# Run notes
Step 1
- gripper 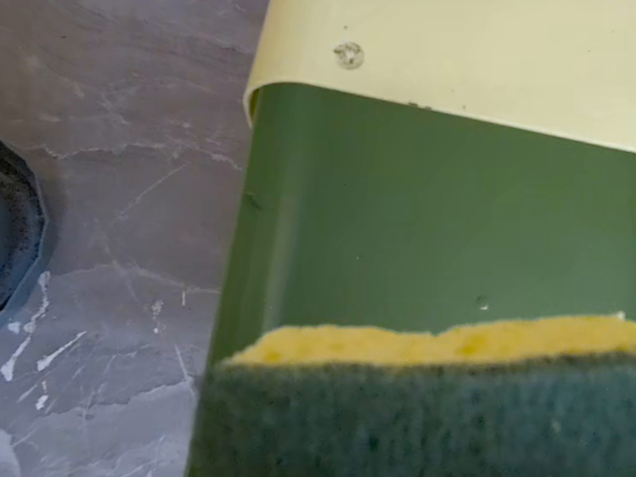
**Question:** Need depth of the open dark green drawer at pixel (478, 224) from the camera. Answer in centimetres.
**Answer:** 23.5

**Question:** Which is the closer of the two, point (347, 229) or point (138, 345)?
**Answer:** point (347, 229)

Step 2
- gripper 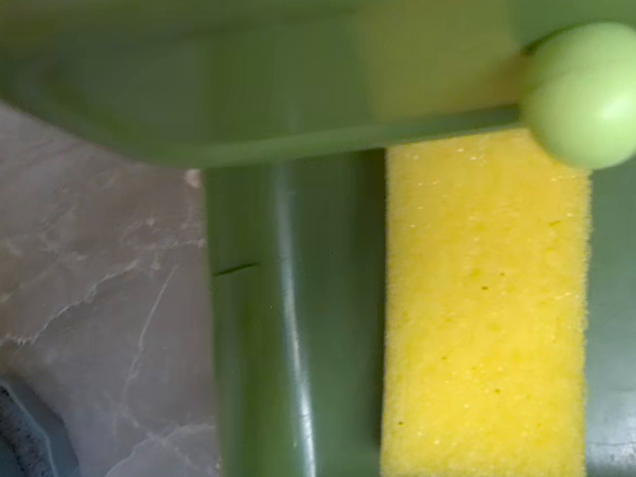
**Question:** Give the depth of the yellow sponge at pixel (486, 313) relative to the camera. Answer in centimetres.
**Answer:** 18.1

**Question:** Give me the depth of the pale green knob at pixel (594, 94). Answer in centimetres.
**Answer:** 8.3

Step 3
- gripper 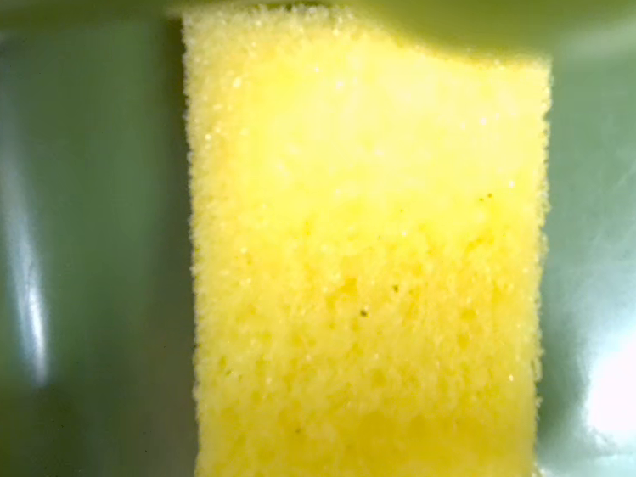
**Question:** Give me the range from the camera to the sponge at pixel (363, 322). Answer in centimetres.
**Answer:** 10.3

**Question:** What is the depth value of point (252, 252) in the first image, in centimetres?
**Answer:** 21.7

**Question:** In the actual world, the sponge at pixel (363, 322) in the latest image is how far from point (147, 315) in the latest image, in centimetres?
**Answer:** 5.4

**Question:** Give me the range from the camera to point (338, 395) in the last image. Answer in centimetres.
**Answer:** 10.5

